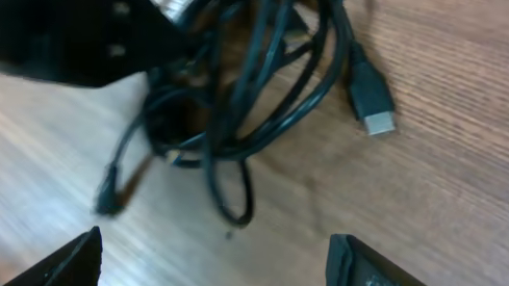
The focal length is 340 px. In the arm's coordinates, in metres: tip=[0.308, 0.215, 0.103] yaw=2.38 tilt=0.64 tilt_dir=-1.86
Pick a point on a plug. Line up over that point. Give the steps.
Plug: pixel (370, 95)
Spot straight below the gripper: (282, 208)
Error right in the picture ≈ 0.051 m
Error up in the picture ≈ 0.064 m
Picture right, in the arm's axes = (cos(yaw), sin(yaw)) = (cos(2.38), sin(2.38)) = (-0.724, 0.690)
Picture up, in the arm's axes = (-sin(yaw), cos(yaw)) = (-0.690, -0.724)
Move = error right × picture right + error up × picture up = 0.051 × (-0.724, 0.690) + 0.064 × (-0.690, -0.724) = (-0.081, -0.011) m
Target = tip + move = (0.308, 0.215) + (-0.081, -0.011) = (0.227, 0.204) m
Distance to move = √((-0.081)² + (-0.011)²) = 0.082 m
Lined up before moving (within 0.02 m)? 0.082 ≥ 0.02, so no
